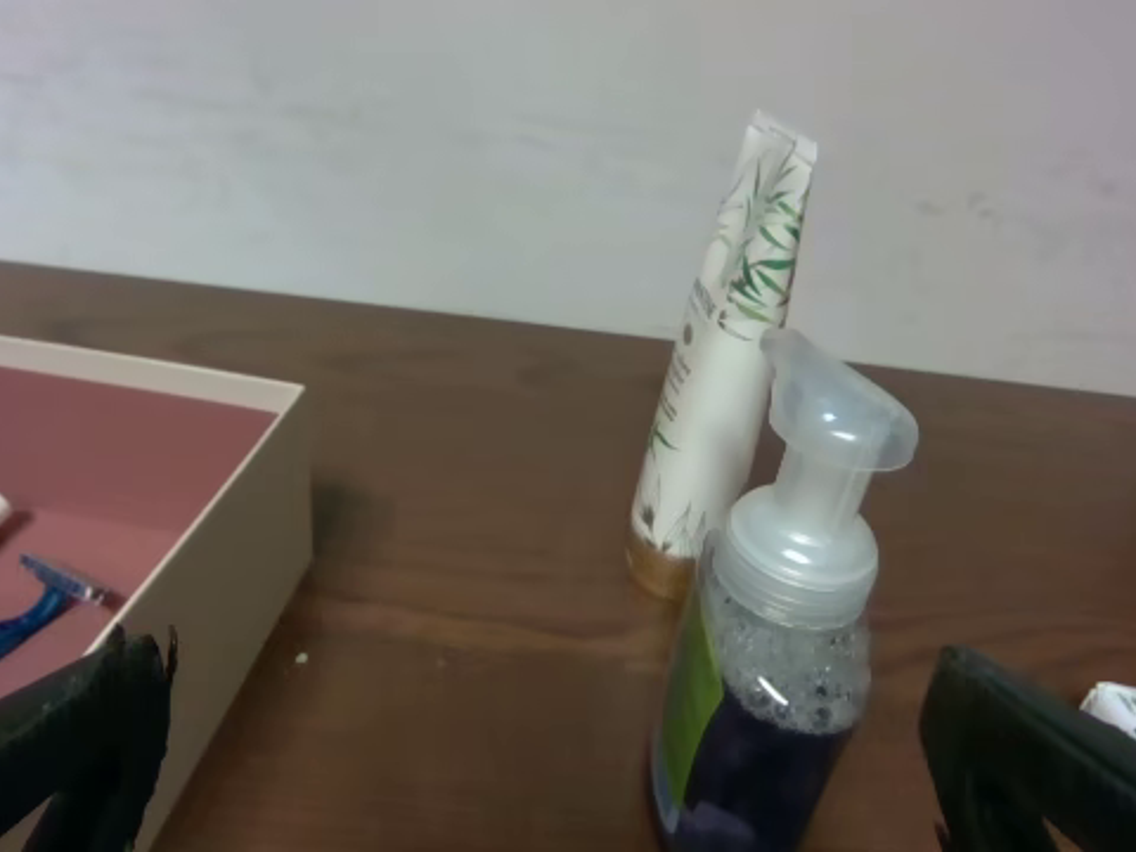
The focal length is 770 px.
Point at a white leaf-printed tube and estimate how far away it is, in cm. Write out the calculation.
Position in the image: (699, 453)
Opposite edges: (659, 595), (789, 130)
Apparent size = sqrt((789 - 659)^2 + (595 - 130)^2) = 483 px
Real size ≈ 20.4 cm
Distance from the camera = focal length * real size / apparent size = 770 * 20.4 / 483 = 32.5 cm
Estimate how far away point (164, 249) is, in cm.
59.0
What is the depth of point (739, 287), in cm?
28.5
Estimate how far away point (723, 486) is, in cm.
32.7
